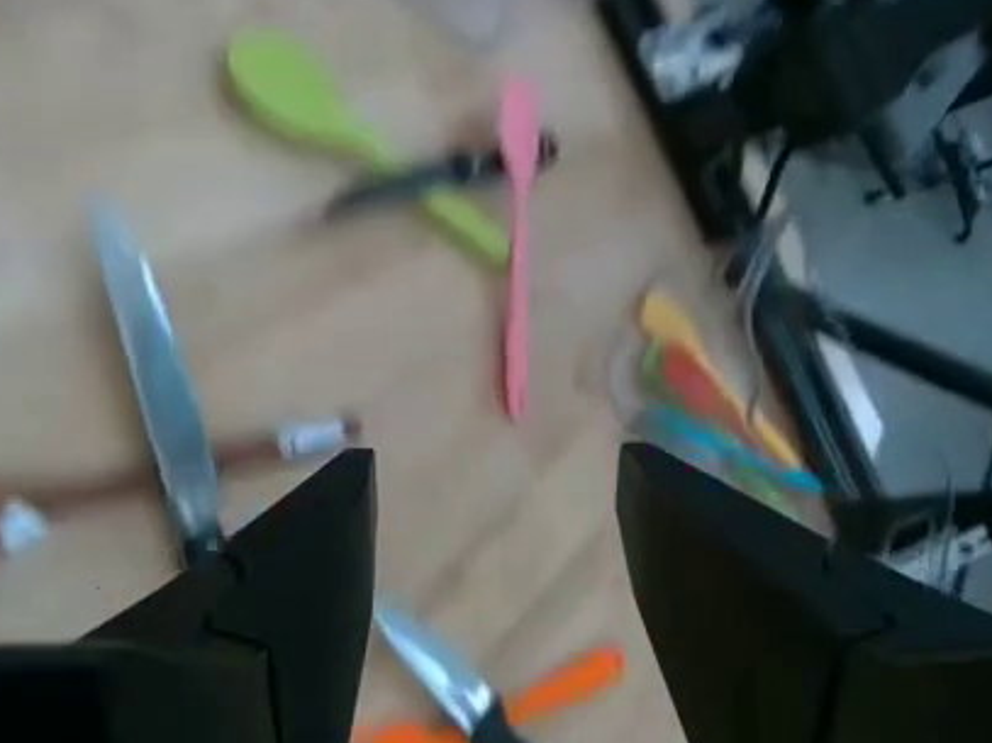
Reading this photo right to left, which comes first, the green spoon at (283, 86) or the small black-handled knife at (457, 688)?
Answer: The small black-handled knife.
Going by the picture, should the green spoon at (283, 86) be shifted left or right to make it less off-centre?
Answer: Right.
